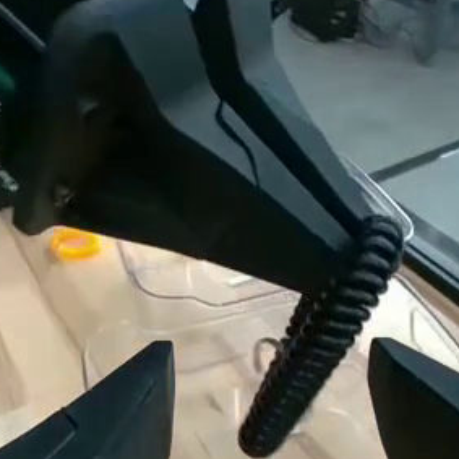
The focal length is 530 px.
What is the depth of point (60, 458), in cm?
6.2
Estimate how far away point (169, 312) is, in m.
0.529
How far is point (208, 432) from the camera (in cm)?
43.4
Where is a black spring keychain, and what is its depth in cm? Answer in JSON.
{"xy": [320, 339], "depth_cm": 10.6}
